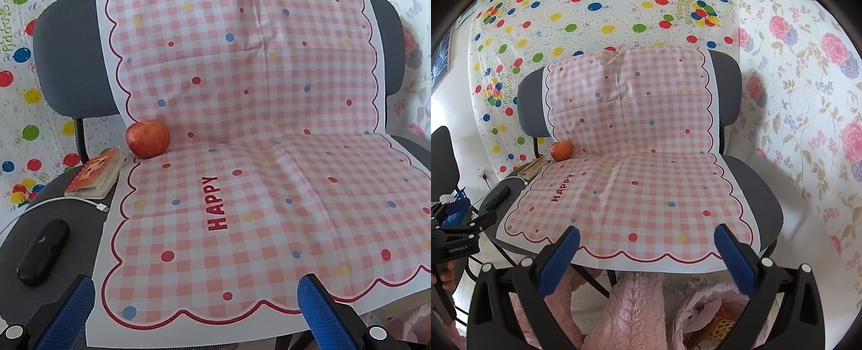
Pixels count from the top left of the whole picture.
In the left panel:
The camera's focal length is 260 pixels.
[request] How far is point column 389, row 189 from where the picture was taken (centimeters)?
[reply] Around 35.6 cm.
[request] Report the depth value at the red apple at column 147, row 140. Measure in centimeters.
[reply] 44.7 cm from the camera.
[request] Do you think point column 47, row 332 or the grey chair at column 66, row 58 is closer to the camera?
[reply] Point column 47, row 332 is nearer.
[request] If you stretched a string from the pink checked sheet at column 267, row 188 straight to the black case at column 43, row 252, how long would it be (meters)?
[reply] Looks like 0.300 m.
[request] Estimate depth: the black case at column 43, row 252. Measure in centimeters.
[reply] It's 25.3 cm away.
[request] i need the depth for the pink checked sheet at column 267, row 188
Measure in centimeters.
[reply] Somewhere near 34.7 cm.
